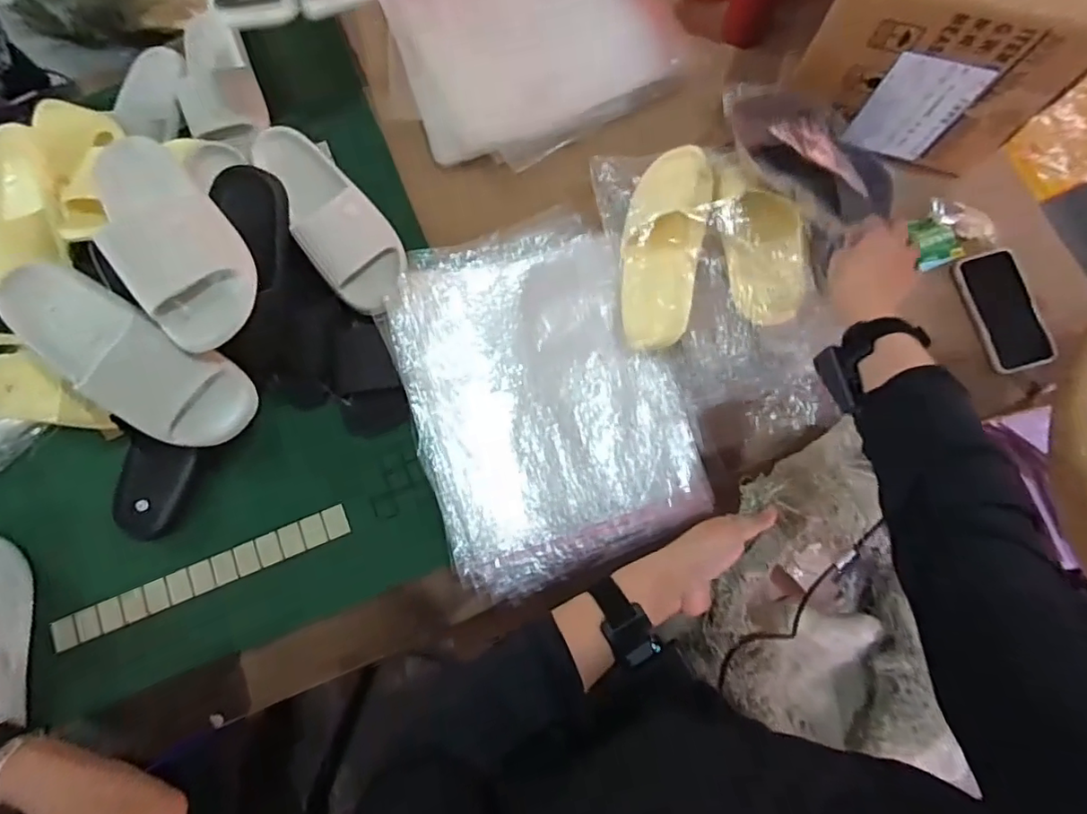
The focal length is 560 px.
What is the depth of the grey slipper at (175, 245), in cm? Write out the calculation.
Edges: (98, 157), (239, 330)
True size across the line of sight ≈ 23.6 cm
Size in the image = √((239 − 98)² + (330 − 157)²) = 223 px
Distance from the camera = focal length × true size / size in the image = 560 × 23.6 / 223 = 59.3 cm
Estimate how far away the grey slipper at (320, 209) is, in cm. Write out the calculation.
Edges: (260, 132), (393, 292)
True size across the line of sight ≈ 26.0 cm
Size in the image = √((393 − 260)² + (292 − 132)²) = 208 px
Distance from the camera = focal length × true size / size in the image = 560 × 26.0 / 208 = 70.0 cm
